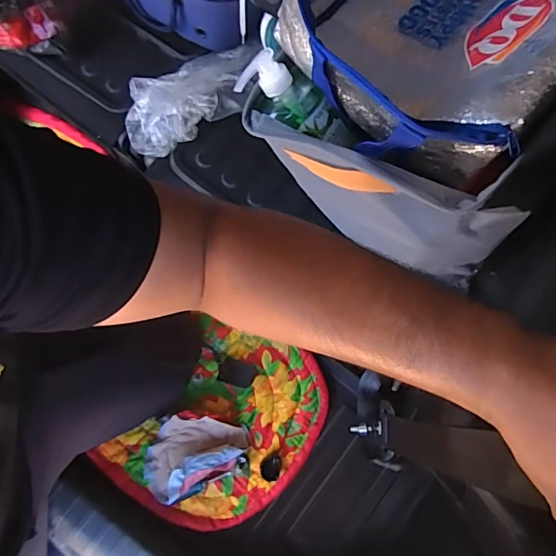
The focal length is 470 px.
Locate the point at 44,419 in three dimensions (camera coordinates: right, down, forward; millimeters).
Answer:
(-282, 172, 585)

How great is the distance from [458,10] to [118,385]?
0.633 meters

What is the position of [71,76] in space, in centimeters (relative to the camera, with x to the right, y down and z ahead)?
(-32.0, -31.3, 74.3)

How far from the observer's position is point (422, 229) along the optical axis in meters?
0.529

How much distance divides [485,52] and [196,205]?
1.151ft

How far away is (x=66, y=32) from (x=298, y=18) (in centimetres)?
41.8

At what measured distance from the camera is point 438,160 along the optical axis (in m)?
0.477

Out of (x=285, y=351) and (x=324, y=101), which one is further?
(x=285, y=351)

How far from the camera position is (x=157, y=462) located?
2.526 ft

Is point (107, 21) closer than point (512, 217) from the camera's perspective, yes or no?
No

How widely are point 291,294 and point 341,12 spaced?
0.408m

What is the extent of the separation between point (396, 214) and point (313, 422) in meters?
0.410

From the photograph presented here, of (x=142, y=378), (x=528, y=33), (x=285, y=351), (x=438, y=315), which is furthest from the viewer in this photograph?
(x=285, y=351)

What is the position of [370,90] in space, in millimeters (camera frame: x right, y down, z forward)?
(81, -164, 407)

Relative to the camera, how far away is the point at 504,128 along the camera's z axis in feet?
1.276

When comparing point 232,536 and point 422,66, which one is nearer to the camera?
point 422,66

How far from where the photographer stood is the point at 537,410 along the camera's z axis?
0.222 metres

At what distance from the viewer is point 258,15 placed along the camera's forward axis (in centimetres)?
68.0

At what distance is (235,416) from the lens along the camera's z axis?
2.593 ft

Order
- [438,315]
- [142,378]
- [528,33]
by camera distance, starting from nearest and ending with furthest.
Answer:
[438,315], [528,33], [142,378]

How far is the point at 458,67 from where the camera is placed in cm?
47.7

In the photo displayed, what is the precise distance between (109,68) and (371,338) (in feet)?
2.170

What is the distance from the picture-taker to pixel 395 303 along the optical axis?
27.0 centimetres
